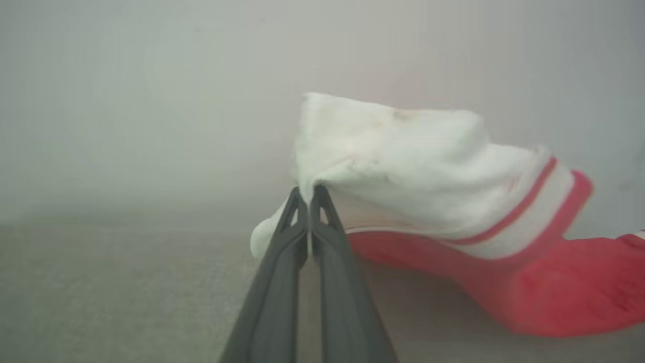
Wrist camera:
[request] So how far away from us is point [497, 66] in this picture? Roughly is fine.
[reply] 0.31 meters.
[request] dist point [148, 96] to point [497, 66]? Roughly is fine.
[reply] 0.45 meters.
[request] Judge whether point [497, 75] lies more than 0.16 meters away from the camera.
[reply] Yes.
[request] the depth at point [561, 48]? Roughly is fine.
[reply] 0.30 meters.
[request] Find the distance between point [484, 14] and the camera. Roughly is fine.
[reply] 0.28 meters.
